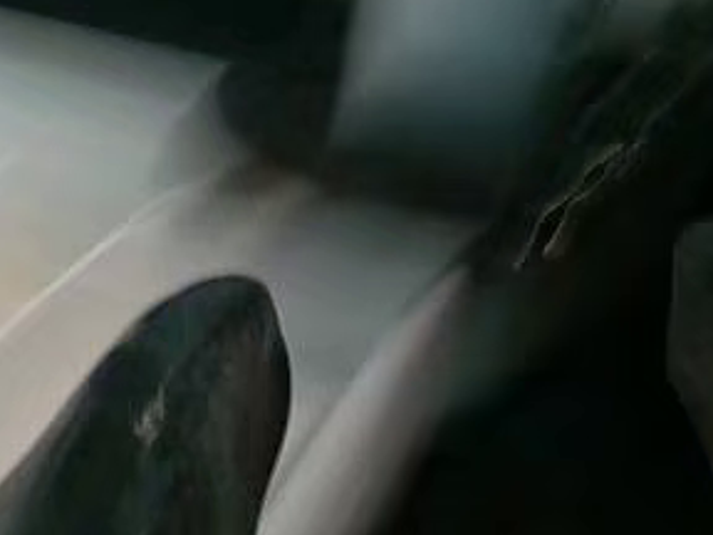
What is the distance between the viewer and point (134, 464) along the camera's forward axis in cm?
6.8

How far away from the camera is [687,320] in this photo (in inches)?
3.59

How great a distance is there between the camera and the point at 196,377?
2.97 inches

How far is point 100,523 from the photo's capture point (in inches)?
2.52

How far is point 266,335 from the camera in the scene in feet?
0.313

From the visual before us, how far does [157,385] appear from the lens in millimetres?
73

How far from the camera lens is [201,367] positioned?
0.250 ft

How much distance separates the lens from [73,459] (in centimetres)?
6.9
